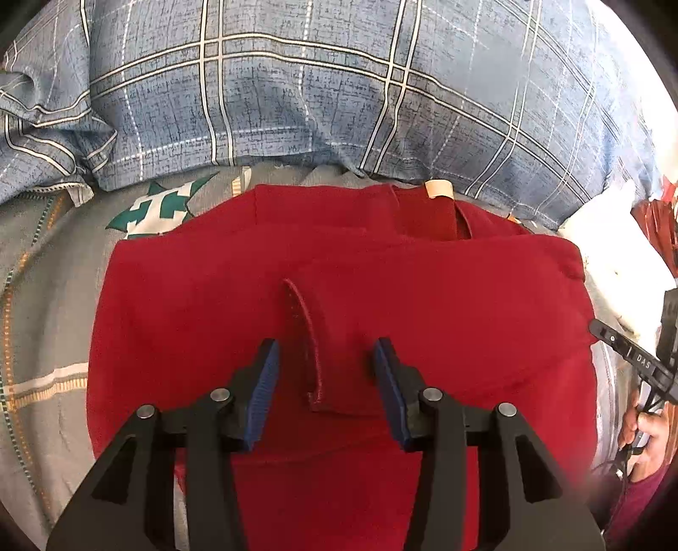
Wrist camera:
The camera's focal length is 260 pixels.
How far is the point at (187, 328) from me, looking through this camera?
110 millimeters

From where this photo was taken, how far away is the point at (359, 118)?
184 millimeters

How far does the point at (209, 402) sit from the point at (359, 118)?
213 millimeters

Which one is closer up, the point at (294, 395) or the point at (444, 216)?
the point at (294, 395)

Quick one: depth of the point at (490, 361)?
122 millimeters

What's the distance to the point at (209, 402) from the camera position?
68 millimeters

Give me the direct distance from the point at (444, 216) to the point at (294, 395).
157 millimeters

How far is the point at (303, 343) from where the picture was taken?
115 millimeters

